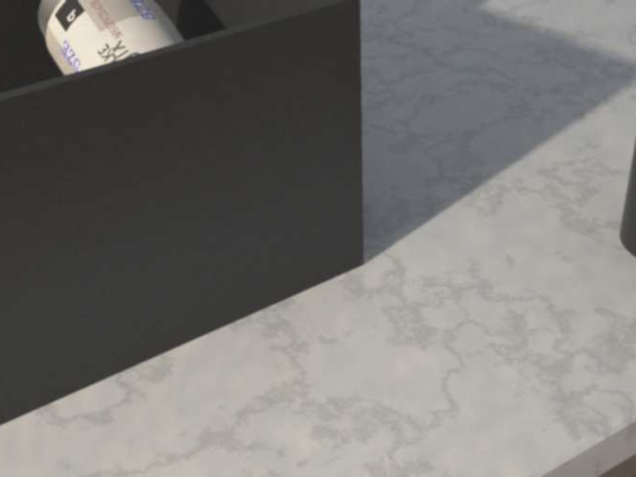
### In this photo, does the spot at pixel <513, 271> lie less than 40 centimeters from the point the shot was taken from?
no

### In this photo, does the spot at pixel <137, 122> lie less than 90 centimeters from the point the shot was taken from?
yes

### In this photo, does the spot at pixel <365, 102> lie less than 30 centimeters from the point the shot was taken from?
no

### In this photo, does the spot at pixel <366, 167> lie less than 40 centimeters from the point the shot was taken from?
no

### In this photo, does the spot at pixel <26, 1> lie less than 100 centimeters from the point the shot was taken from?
yes

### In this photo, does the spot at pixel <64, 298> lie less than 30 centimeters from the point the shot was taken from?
no

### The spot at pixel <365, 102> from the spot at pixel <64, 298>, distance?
37.9 centimeters

